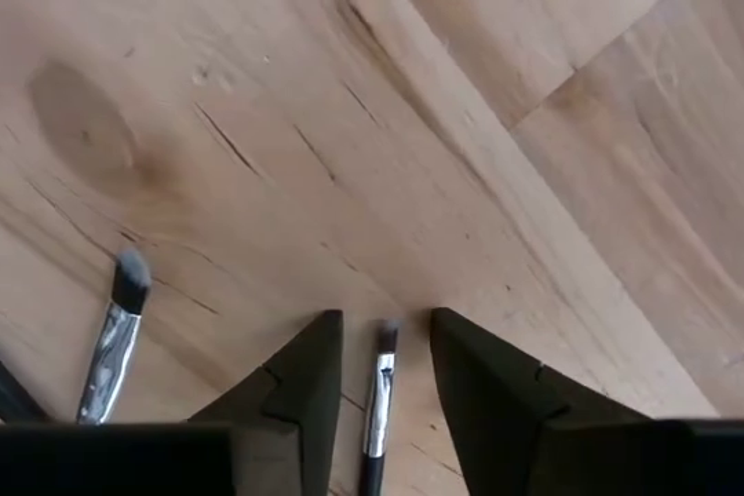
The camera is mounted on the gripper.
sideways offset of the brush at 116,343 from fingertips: 6 centimetres left
